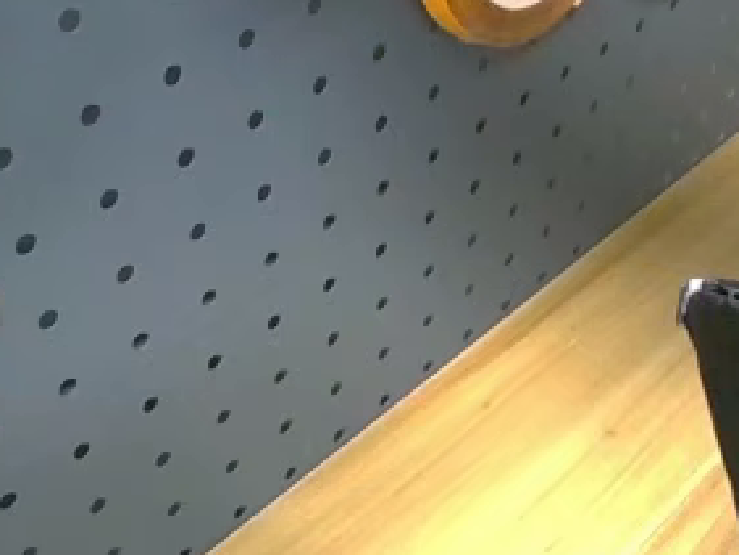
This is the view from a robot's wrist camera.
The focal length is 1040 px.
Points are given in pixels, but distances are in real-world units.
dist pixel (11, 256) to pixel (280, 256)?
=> Approximately 93 millimetres.
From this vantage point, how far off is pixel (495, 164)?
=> Approximately 374 millimetres.
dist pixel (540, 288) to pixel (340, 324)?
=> Approximately 124 millimetres.
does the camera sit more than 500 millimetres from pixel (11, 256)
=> No.
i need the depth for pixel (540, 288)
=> Approximately 445 millimetres.
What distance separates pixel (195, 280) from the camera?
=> Approximately 286 millimetres.
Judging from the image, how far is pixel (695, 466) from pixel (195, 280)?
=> Approximately 198 millimetres.
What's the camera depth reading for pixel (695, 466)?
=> Approximately 381 millimetres.
